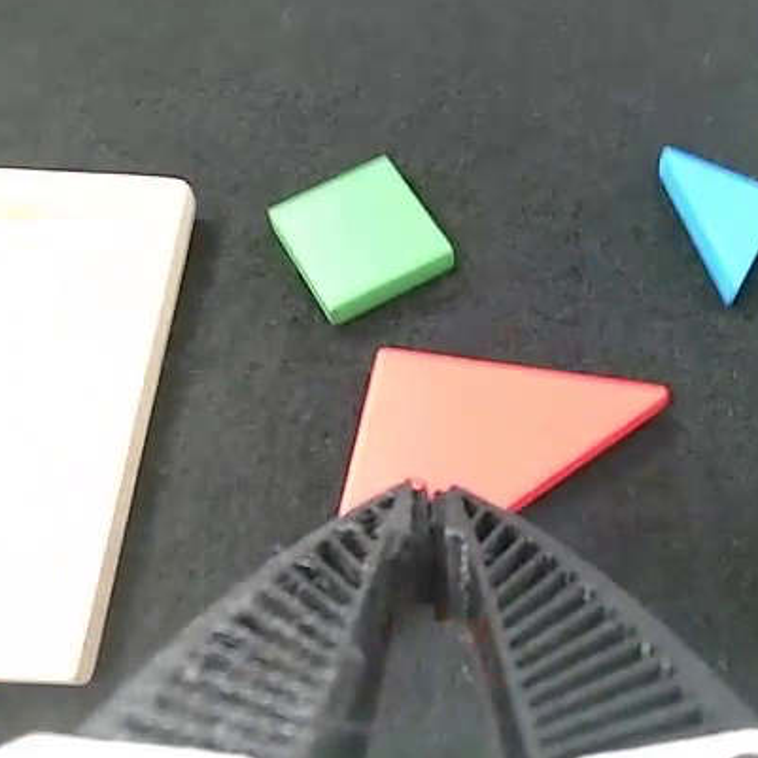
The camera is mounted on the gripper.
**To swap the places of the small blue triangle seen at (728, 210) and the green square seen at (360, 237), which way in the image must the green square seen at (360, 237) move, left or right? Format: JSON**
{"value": "right"}

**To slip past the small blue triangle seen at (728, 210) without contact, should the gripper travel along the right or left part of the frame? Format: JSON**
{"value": "left"}

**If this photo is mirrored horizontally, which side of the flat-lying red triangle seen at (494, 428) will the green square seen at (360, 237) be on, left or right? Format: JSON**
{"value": "right"}

